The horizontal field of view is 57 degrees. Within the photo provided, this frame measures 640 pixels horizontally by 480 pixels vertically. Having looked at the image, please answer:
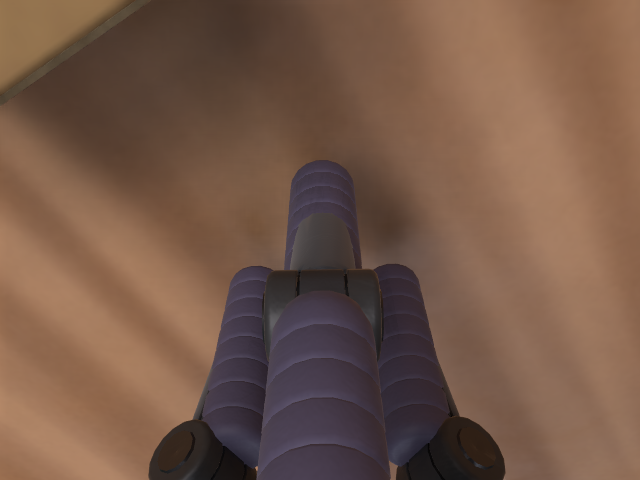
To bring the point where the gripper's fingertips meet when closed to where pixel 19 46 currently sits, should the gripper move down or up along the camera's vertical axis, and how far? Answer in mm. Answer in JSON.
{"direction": "up", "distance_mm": 30}

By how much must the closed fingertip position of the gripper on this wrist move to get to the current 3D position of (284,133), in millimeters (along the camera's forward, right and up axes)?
(3, -9, 35)

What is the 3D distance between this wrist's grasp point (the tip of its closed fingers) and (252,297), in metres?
0.017

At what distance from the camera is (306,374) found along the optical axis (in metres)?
0.065

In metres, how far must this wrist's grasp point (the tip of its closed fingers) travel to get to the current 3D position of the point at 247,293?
0.018

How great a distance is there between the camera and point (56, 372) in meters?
0.184

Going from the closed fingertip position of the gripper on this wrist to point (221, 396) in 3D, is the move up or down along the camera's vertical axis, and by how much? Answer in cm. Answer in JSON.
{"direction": "down", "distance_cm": 1.9}

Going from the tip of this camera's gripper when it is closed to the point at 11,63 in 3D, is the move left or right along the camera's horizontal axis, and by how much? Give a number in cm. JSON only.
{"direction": "left", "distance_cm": 3.3}

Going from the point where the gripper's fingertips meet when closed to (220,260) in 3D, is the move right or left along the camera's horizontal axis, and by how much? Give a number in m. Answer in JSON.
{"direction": "left", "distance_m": 0.027}

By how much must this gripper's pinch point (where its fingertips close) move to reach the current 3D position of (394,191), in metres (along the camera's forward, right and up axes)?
(0.013, 0.017, 0.022)

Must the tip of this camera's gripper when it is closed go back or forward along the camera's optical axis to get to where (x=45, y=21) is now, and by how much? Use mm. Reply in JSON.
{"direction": "back", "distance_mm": 73}

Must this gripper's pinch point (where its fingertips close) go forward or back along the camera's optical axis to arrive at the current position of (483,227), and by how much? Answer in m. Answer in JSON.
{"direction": "forward", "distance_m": 0.019}

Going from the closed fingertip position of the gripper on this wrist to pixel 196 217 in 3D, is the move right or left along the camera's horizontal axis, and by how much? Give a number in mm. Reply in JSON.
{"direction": "left", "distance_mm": 32}

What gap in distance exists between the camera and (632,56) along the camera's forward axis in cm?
12.5

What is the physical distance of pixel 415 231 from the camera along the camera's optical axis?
5.99 inches

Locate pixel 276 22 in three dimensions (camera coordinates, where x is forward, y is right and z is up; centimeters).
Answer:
(12.1, -0.9, 4.4)

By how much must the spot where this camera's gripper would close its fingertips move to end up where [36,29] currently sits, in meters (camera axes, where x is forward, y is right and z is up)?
(-0.072, -0.030, 0.031)
